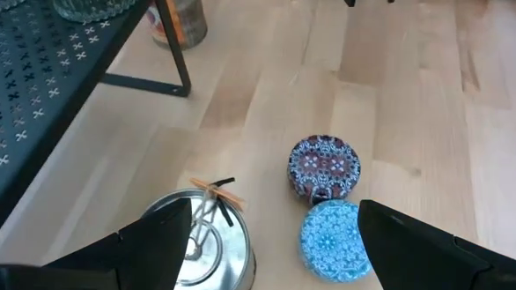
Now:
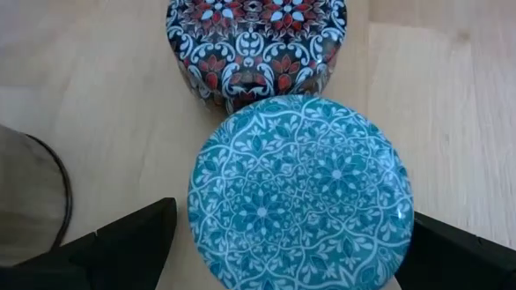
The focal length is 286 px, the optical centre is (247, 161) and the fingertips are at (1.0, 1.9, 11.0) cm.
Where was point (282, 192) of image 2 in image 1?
[335, 236]
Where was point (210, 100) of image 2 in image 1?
[302, 196]
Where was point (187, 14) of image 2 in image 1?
[298, 163]
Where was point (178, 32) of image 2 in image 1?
[295, 170]
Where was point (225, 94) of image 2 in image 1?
[311, 196]
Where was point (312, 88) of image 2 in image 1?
[345, 197]
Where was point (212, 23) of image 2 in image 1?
[308, 168]
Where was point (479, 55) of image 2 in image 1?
[425, 183]
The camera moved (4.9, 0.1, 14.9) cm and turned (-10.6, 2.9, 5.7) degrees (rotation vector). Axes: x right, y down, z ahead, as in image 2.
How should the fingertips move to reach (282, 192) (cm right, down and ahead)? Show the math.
Same point in image 1: (335, 236)
Lens distortion: small, but there's too little parallax to triangulate reliably
Depth by eye ≈ 7.5 cm
Right of the camera = (x − centre x) × depth ÷ focal length = (282 − 247) × 7.5 ÷ 286 = 0.9 cm
Down from the camera = (y − centre y) × depth ÷ focal length = (192 − 161) × 7.5 ÷ 286 = 0.8 cm
From the fingertips = (right, down, depth) − fingertips = (0.9, 0.8, 7.5) − (1.0, 1.9, 11.0) = (-0.1, -1.1, -3.5) cm
Between the fingers? no
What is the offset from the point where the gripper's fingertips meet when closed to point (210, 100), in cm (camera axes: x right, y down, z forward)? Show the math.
Same point in image 1: (302, 196)
Lens distortion: small
Corrected for the turn = (302, 196) rotated by (10.6, -2.9, -5.7) degrees = (287, 138)
Disparity in x = 287 − 210 = 77 px
Pixels from centre = 287 − 247 = 40 px
Depth = (focal length × move right − pixels from centre × move ahead) ÷ disparity = (286 × 4.9 − 40 × 14.9) ÷ 77 = (1401.4 − 596) ÷ 77 = 805.4 ÷ 77 = 10.5 cm
Right of the camera = (x − centre x) × depth ÷ focal length = (210 − 247) × 10.5 ÷ 286 = -1.4 cm
Down from the camera = (y − centre y) × depth ÷ focal length = (100 − 161) × 10.5 ÷ 286 = -2.2 cm
From the fingertips = (right, down, depth) − fingertips = (-1.4, -2.2, 10.5) − (1.0, 1.9, 11.0) = (-2.4, -4.1, -0.5) cm
Between the fingers? no
